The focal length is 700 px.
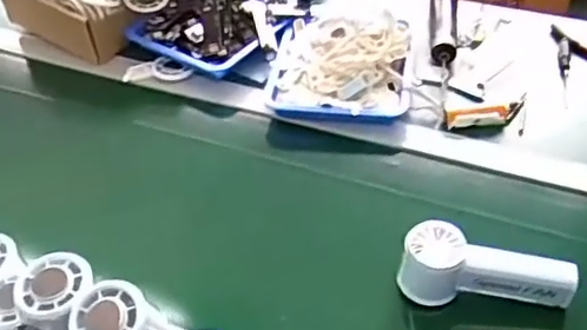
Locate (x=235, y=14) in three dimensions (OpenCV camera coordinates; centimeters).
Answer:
(-7.4, -19.4, 90.7)

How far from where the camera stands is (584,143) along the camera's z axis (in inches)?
30.99

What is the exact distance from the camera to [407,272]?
24.73 inches

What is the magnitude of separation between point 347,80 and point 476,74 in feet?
0.555

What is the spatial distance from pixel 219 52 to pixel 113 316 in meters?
0.446

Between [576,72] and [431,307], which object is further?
[576,72]

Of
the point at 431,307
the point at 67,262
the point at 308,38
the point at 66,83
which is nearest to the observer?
the point at 67,262

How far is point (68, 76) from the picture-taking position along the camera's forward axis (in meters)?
0.993

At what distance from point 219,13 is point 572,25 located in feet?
1.506

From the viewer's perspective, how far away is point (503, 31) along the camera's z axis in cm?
90.6

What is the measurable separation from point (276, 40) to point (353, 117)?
16.6 cm

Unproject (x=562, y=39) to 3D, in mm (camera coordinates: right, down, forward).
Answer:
(349, -162, 888)

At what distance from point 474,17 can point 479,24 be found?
0.56 inches

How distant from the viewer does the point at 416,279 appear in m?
0.624

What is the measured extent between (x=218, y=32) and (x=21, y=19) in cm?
31.2

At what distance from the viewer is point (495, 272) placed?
0.620m

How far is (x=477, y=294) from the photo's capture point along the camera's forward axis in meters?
0.636

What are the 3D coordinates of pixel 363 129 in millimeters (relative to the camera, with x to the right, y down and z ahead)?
(84, -42, 818)

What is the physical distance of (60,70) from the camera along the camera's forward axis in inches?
39.06

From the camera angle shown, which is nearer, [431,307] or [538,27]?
[431,307]

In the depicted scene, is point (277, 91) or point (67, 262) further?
point (277, 91)

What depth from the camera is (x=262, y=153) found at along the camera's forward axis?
0.869 metres

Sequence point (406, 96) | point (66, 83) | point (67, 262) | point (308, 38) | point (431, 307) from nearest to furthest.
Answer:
point (67, 262) < point (431, 307) < point (406, 96) < point (308, 38) < point (66, 83)
